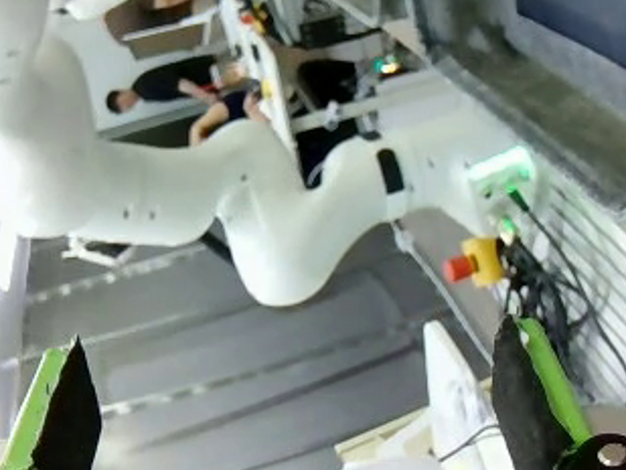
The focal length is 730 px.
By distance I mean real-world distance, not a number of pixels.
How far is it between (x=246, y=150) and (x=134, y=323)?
389.7cm

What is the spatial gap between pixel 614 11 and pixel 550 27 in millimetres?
84

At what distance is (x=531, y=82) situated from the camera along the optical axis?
0.51 metres

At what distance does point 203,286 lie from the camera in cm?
476.9

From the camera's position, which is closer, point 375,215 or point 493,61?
point 493,61

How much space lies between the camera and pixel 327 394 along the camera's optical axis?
161.47 inches

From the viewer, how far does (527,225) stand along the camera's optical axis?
0.94 meters

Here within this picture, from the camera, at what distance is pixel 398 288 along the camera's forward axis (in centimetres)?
470.4

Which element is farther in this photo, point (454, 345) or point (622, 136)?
point (454, 345)

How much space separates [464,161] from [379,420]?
127.68 inches

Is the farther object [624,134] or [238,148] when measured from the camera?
[238,148]

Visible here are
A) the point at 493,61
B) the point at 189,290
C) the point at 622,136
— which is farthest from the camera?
the point at 189,290

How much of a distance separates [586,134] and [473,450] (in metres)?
0.74

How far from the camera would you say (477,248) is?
1081mm

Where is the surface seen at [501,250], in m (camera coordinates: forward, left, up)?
(1.047, -0.271, -0.025)

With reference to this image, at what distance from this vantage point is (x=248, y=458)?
3781 millimetres

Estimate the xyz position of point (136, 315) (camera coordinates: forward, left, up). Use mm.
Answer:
(4587, 1105, -517)

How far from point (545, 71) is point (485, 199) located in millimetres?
420

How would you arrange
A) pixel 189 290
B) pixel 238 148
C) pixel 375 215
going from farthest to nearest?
pixel 189 290, pixel 375 215, pixel 238 148

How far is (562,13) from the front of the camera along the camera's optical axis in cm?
48.0

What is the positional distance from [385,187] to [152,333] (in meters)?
3.79

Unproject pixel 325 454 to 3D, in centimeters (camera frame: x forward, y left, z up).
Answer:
(379.5, -7.2, -115.7)

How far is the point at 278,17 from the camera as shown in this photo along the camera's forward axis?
2.32m
